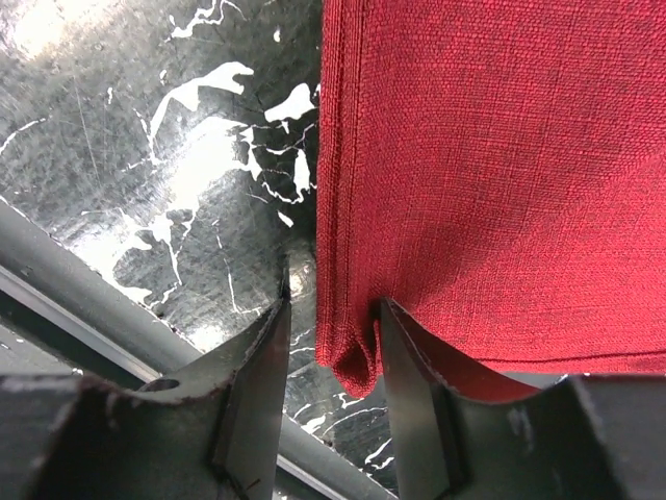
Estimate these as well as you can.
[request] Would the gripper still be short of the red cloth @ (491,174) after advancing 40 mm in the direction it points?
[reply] no
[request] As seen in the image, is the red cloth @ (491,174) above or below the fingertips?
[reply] above
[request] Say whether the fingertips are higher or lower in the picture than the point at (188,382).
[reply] higher
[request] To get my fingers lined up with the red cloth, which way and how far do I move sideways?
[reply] right by 49 mm
